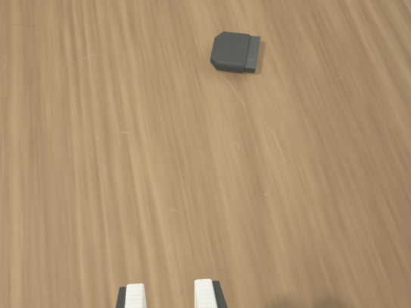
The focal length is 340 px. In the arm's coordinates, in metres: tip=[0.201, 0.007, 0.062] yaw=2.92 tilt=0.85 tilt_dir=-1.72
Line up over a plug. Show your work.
Plug: pixel (235, 52)
Going straight down, the gripper lands at: (182, 301)
Gap right in the picture ≈ 0.055 m
Gap up in the picture ≈ 0.178 m
Picture right, in the arm's axes = (cos(yaw), sin(yaw)) = (cos(2.92), sin(2.92)) = (-0.976, 0.220)
Picture up, in the arm's axes = (-sin(yaw), cos(yaw)) = (-0.220, -0.976)
Move = gap right · picture right + gap up · picture up = 0.055 · (-0.976, 0.220) + 0.178 · (-0.220, -0.976) = (-0.093, -0.162) m
Goal = tip + move = (0.201, 0.007) + (-0.093, -0.162) = (0.108, -0.155) m
Length of the move = √((-0.093)² + (-0.162)²) = 0.187 m
Lined up before the move (within 0.02 m)? 0.187 ≥ 0.02, so no
